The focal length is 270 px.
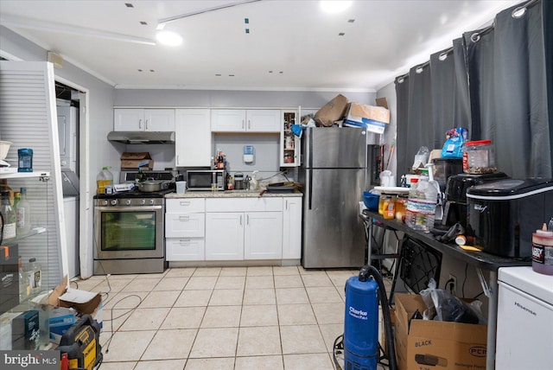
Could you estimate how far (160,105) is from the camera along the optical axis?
3768 mm

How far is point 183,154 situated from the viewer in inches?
148

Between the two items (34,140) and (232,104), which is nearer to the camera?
(34,140)

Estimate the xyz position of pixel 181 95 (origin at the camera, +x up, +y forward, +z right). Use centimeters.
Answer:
(127, 380, -135)

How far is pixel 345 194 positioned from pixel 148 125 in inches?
113

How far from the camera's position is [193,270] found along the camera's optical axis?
3.47 meters

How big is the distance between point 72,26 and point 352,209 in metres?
3.33

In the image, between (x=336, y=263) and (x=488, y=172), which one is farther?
(x=336, y=263)

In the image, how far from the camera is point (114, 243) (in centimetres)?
330

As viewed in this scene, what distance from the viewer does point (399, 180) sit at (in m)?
2.97

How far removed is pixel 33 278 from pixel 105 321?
0.71 m

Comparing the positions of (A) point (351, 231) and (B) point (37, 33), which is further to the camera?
(A) point (351, 231)

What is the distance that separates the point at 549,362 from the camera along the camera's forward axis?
909 millimetres

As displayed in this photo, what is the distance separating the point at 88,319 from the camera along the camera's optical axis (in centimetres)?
174

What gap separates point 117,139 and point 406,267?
376 cm

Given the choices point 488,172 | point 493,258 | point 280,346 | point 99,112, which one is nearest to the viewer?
point 493,258

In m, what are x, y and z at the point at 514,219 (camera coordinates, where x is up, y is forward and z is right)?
(-0.15, 1.16, 1.03)

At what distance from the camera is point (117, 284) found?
3027 mm

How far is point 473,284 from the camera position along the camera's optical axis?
2.03m

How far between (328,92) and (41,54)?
3.30 metres

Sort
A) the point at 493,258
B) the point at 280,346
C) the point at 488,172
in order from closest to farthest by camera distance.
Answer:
the point at 493,258 < the point at 488,172 < the point at 280,346

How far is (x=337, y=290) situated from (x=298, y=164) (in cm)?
172

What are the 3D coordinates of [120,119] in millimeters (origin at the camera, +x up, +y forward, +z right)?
(913, 3740, -2182)
